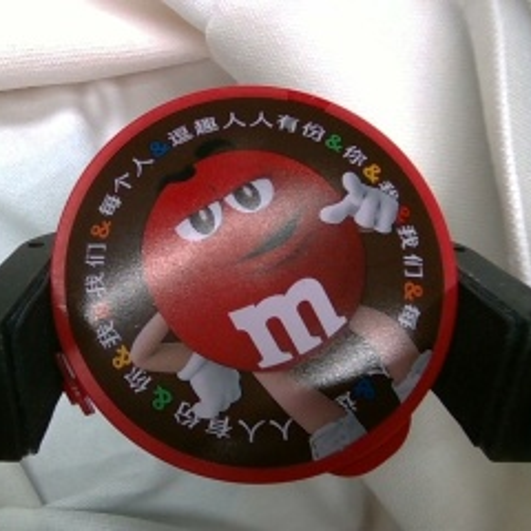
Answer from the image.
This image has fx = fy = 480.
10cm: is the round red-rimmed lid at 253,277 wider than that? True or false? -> False.
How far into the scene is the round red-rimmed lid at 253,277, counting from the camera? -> 8.2cm.
